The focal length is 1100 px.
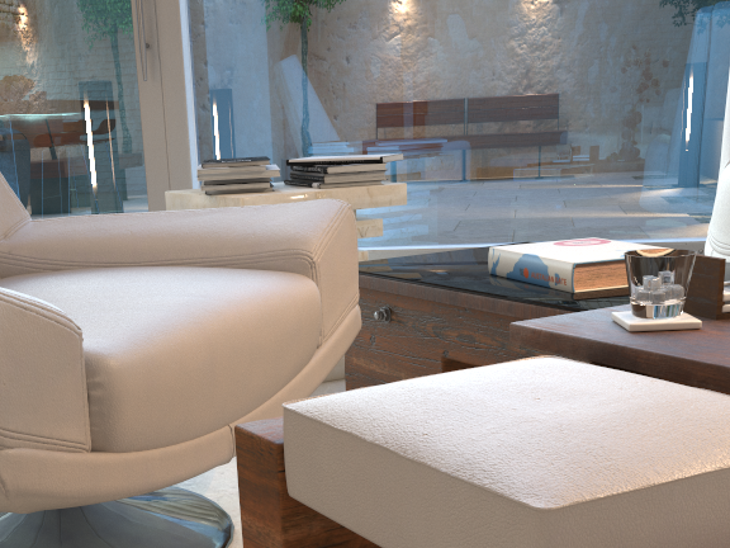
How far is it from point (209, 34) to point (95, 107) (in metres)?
0.49

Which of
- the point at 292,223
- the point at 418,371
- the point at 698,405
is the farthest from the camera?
the point at 418,371

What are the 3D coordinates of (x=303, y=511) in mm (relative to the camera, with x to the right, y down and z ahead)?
(-63, 248, 1144)

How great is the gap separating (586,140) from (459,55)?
51 centimetres

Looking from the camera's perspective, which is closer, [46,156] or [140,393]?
[140,393]

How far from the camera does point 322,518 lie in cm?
116

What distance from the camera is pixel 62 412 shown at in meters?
1.30

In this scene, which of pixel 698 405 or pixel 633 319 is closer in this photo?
pixel 698 405

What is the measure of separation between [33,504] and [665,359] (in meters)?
0.78

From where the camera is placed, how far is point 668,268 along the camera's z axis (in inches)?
58.3

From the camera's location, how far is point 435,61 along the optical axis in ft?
12.9

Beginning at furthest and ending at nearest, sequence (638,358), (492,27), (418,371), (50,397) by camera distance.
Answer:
(492,27)
(418,371)
(638,358)
(50,397)

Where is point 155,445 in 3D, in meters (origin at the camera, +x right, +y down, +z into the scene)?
(-0.28, 0.23, 1.47)

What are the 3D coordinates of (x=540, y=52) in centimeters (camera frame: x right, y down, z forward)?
(57, -71, 389)

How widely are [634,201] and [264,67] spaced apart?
1.34 metres

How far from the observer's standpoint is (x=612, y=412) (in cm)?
96

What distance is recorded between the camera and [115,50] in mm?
4086

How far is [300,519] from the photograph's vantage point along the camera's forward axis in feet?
3.75

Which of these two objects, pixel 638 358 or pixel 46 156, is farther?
pixel 46 156

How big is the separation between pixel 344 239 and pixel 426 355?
49cm

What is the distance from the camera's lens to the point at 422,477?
0.90 m

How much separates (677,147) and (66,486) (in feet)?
9.82

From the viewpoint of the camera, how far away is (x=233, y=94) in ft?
13.3
